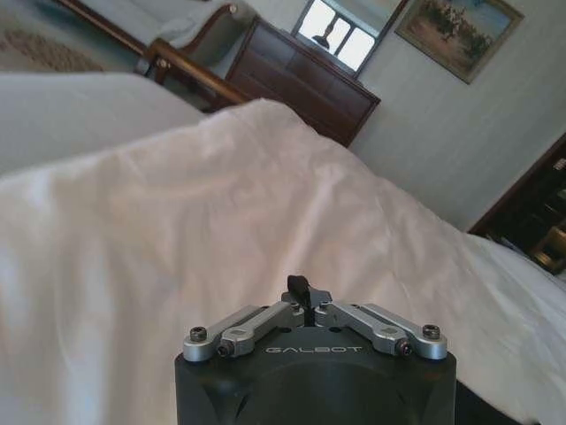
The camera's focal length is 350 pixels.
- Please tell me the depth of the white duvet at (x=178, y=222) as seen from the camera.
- Around 37.6 cm.
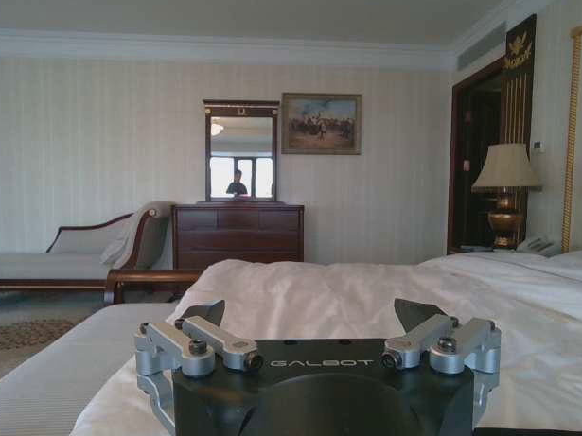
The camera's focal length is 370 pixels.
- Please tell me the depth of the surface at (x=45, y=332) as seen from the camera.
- Around 253.0 cm.
